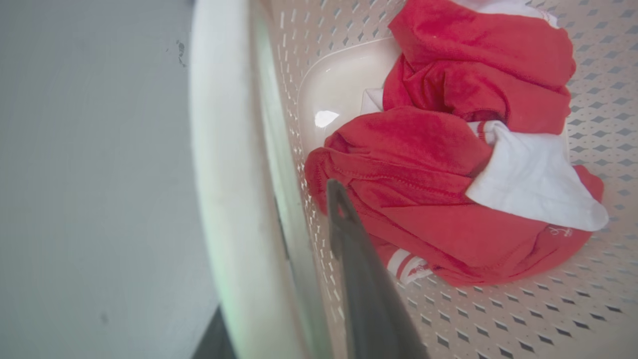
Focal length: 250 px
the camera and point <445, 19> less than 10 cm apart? no
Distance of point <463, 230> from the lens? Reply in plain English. Roughly 17.5 cm.
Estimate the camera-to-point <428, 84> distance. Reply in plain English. 20.2 cm, roughly.
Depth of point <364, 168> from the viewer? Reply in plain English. Somewhere near 19.5 cm.
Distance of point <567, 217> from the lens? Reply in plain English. The depth is 17.5 cm.
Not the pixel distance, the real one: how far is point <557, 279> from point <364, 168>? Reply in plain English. roughly 17.4 cm
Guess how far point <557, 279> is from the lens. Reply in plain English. About 18.0 cm from the camera.
